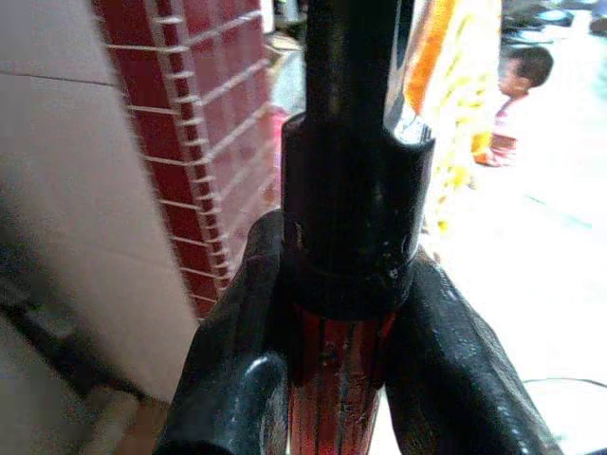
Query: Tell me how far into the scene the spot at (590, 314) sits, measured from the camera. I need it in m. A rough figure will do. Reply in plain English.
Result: The depth of the spot at (590, 314) is 1.01 meters.
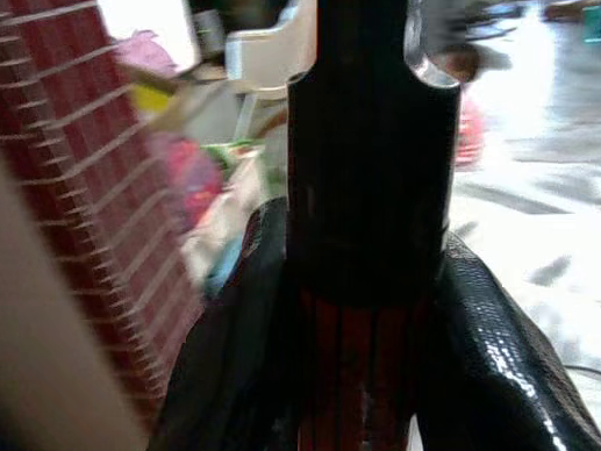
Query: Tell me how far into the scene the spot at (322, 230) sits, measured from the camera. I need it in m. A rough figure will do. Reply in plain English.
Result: The depth of the spot at (322, 230) is 0.06 meters.
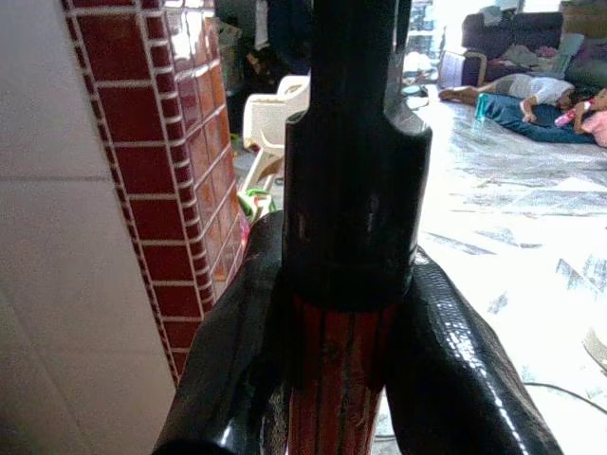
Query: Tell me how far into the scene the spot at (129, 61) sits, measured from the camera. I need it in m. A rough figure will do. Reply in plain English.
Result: The depth of the spot at (129, 61) is 0.29 meters.
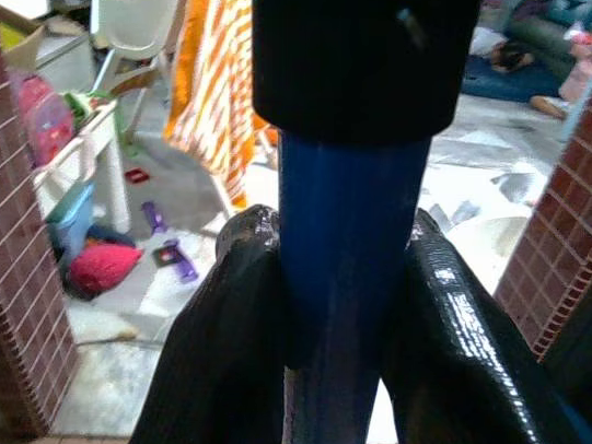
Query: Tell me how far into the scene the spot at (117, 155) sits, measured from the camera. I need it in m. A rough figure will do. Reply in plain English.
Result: The depth of the spot at (117, 155) is 1.24 meters.
